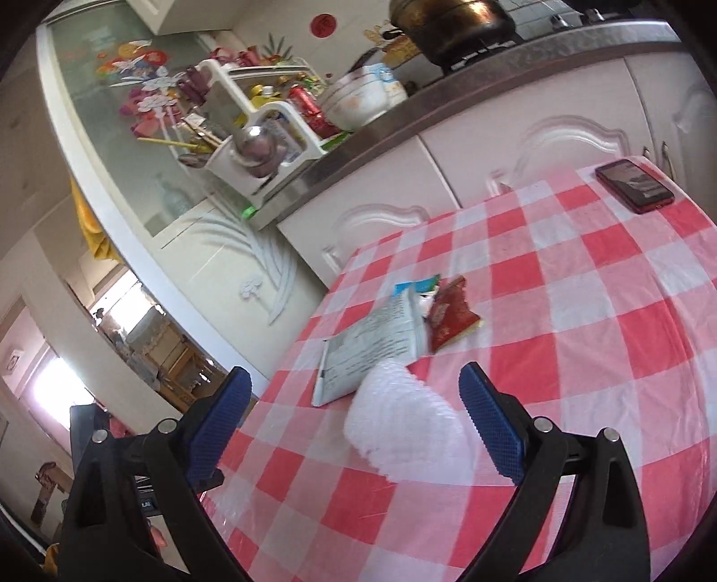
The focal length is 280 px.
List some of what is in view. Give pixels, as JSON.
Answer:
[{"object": "white foam wrap", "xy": [403, 430]}]

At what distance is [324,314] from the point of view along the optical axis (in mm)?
453

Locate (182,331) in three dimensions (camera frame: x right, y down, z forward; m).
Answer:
(-0.363, 0.085, 0.492)

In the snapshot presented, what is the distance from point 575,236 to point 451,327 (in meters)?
0.173

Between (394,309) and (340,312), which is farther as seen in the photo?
(340,312)

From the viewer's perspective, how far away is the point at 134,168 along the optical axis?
0.459 meters

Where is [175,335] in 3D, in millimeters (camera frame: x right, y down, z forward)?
(-1584, 389, 2036)

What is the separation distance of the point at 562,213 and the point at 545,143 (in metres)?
0.154

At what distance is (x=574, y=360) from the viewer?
0.467ft

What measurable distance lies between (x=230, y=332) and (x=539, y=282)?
24.14 inches

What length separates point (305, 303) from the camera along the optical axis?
781mm

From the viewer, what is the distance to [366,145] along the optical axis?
41.2 cm

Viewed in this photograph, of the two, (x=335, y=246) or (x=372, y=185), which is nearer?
(x=372, y=185)

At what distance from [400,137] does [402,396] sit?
39.7 centimetres

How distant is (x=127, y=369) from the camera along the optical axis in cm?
163.1

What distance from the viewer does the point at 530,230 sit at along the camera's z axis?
10.74 inches

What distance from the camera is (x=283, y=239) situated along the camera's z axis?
2.484 ft

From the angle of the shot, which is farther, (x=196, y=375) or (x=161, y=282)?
(x=196, y=375)
